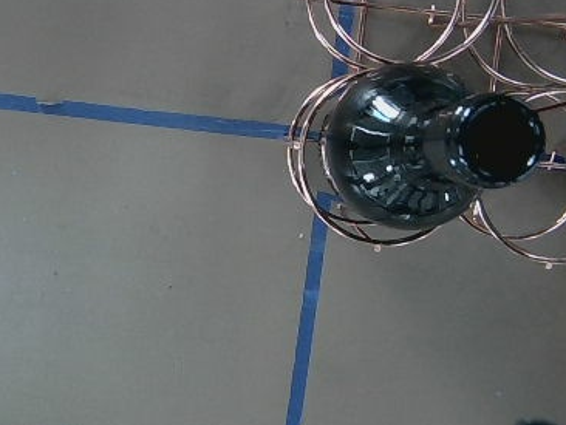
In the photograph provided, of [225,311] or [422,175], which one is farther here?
[225,311]

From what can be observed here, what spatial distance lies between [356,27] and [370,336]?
20.3 centimetres

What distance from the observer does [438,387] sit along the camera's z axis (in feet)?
1.617

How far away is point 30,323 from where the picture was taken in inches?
18.43

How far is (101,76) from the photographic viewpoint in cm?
44.4

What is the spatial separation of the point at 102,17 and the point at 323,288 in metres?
0.225

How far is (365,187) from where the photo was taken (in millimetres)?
297

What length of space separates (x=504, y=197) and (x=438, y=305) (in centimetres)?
8.3

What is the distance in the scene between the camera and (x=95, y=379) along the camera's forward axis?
47.7cm

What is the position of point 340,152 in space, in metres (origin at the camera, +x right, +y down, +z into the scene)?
(0.024, -0.026, 0.302)

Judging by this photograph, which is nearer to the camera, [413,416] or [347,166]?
[347,166]

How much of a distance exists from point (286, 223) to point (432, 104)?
0.202 meters

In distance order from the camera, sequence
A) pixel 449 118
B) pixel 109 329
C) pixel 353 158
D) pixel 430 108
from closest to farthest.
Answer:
1. pixel 449 118
2. pixel 430 108
3. pixel 353 158
4. pixel 109 329

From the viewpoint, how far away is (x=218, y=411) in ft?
1.596

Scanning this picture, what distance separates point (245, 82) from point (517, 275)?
0.219 metres

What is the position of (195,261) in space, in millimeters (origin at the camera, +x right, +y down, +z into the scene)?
(-57, 32, 468)

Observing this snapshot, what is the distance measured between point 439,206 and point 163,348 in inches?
9.72

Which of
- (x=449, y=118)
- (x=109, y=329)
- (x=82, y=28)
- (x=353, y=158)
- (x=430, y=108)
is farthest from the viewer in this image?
(x=109, y=329)

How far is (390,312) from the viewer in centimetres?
48.2

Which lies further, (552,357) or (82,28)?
(552,357)

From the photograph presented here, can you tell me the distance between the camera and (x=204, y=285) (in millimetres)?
471

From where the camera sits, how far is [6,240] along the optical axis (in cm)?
45.8

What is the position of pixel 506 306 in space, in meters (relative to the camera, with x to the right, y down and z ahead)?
(0.147, 0.062, 0.486)
